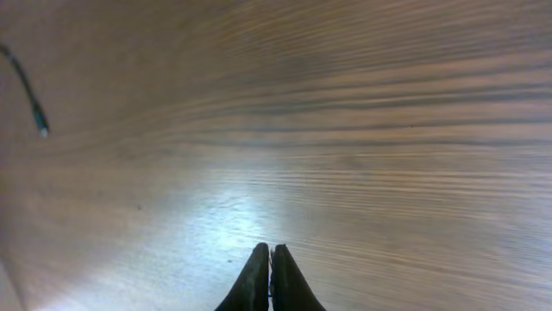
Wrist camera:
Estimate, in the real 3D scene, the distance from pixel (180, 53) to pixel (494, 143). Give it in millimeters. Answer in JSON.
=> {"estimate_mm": 187}
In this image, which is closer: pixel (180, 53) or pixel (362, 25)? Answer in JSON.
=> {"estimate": "pixel (362, 25)"}
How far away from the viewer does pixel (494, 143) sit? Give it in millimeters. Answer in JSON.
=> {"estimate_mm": 118}
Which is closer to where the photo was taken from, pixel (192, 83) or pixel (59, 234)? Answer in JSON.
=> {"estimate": "pixel (192, 83)"}
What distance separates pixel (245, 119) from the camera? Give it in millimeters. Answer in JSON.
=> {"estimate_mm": 181}
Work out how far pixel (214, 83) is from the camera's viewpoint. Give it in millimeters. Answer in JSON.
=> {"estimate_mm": 186}
